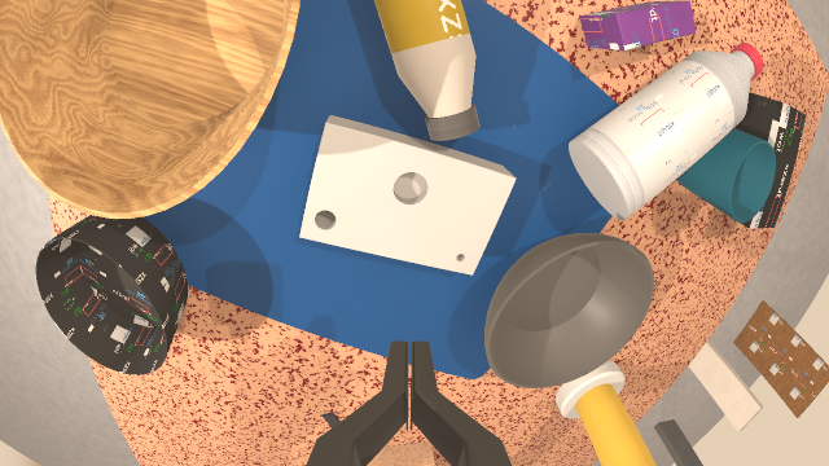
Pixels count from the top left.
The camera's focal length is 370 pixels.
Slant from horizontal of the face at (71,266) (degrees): 83
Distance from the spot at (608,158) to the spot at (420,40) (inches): 5
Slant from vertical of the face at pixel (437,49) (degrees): 87
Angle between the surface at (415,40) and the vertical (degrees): 62
